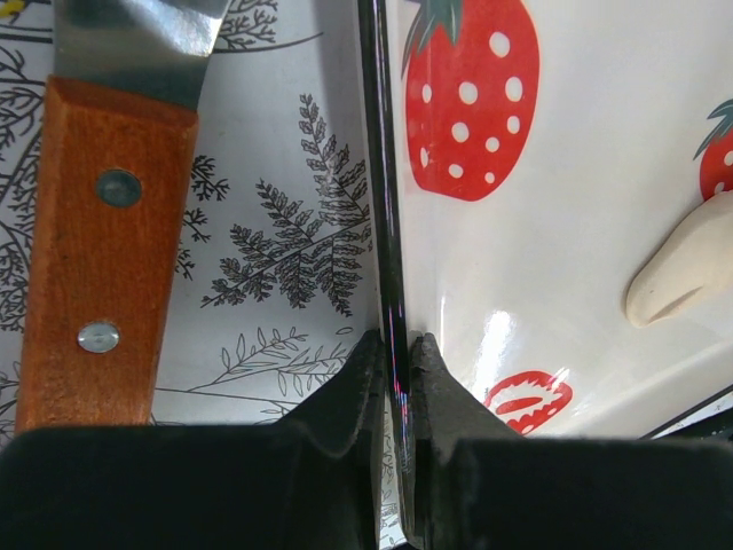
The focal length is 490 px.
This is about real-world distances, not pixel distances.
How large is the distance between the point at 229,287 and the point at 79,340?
34 mm

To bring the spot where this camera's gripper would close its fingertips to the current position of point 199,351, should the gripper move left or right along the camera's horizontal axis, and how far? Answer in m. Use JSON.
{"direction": "left", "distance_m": 0.051}

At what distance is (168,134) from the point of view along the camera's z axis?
8.6 cm

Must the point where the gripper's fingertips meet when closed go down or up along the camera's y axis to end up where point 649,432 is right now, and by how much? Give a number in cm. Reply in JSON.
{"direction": "down", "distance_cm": 7.0}

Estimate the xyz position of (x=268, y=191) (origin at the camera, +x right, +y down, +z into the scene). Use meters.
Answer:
(-0.022, -0.019, 0.113)

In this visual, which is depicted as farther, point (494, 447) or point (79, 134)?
point (79, 134)

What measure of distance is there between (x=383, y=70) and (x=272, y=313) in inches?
2.59

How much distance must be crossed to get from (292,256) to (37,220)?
5.3cm

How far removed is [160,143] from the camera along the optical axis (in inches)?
3.40

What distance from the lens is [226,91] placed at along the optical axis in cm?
9.9

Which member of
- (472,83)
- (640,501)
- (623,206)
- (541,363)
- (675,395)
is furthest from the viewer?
(675,395)

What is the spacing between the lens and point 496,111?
0.12 m

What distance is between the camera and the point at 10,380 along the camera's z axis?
4.42 inches

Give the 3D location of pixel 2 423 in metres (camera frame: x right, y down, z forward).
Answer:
(-0.082, 0.034, 0.117)

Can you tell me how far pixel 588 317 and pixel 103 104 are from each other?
0.17 metres

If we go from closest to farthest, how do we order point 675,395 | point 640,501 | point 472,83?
point 640,501, point 472,83, point 675,395

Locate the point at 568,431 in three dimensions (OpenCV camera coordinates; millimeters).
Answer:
(99, 76, 231)

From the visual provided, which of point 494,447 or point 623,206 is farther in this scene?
point 623,206

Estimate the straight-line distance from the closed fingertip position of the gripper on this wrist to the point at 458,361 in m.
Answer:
0.03

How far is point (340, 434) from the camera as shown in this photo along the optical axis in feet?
0.24

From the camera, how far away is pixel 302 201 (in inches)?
4.63

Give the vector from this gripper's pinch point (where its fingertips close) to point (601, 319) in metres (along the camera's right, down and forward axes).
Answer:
(0.087, -0.002, 0.045)

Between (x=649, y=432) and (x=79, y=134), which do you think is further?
(x=649, y=432)

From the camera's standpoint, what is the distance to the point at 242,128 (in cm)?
10.4

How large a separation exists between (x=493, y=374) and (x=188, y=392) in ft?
0.35

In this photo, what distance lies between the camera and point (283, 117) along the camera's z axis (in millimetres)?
106

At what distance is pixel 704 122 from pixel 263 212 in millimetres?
150
